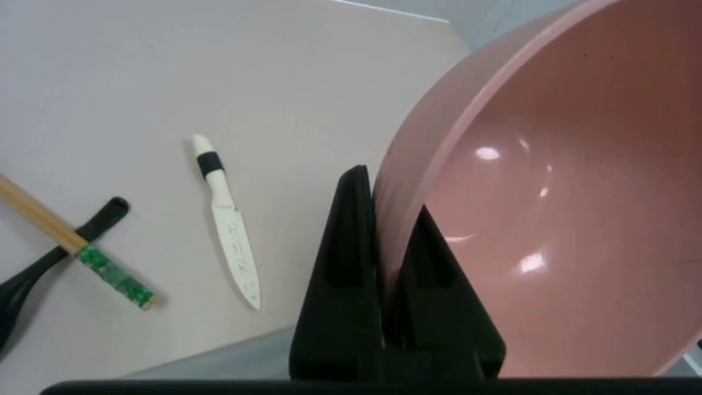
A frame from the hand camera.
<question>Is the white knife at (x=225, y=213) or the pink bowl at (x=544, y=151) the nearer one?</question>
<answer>Going with the pink bowl.</answer>
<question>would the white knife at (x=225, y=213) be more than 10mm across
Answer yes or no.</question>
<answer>Yes.</answer>
